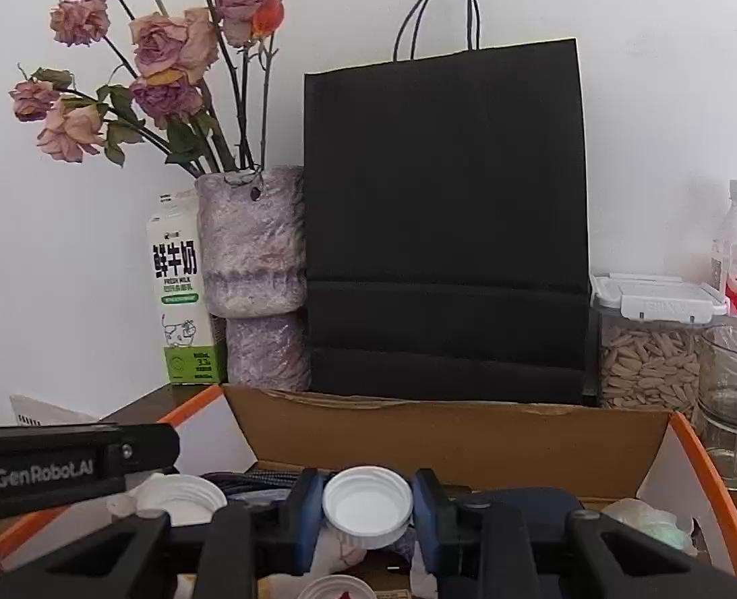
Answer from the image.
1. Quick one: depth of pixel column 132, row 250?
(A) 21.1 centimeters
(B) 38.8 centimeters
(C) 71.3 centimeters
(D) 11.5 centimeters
C
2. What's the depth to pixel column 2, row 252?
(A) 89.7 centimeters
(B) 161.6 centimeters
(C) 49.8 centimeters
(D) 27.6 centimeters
A
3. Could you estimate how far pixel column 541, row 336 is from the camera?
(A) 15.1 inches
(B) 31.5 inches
A
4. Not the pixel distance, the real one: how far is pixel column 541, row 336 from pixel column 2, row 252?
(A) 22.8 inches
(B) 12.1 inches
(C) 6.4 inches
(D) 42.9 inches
D
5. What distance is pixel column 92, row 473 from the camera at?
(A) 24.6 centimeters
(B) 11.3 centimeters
B
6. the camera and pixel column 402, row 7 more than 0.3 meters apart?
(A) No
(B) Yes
B
